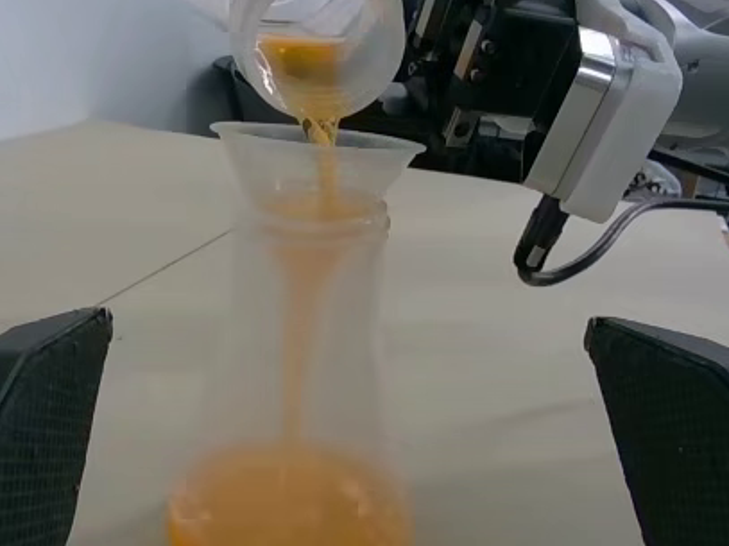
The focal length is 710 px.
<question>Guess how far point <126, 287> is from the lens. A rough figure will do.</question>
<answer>~43 centimeters</answer>
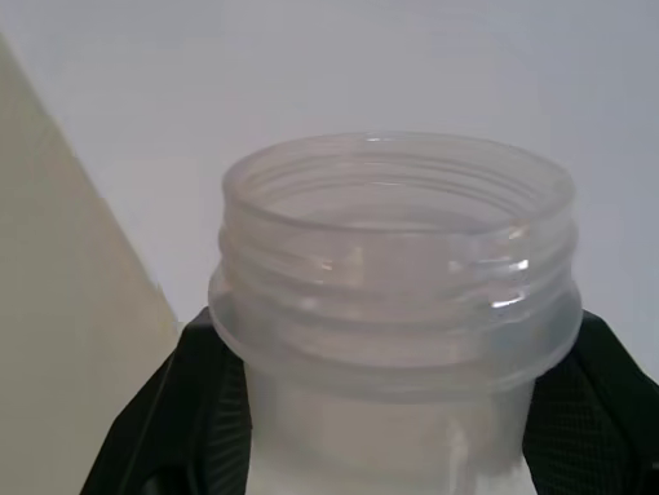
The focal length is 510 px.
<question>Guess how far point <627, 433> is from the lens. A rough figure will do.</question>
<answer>~6 centimeters</answer>
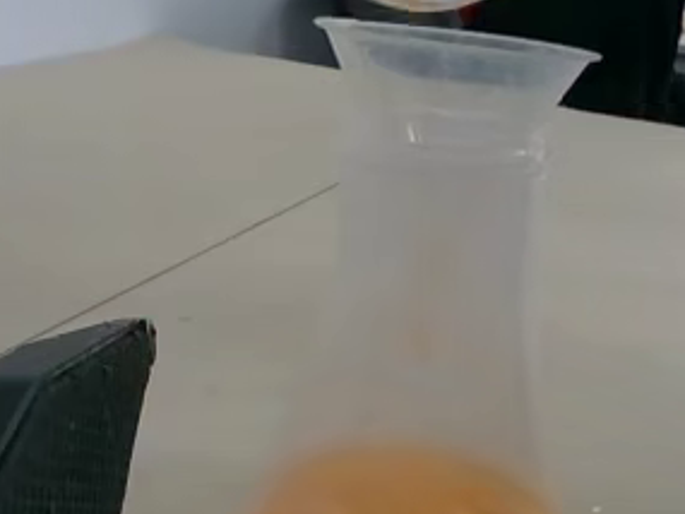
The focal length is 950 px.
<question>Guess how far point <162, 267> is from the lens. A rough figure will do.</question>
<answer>~44 centimeters</answer>
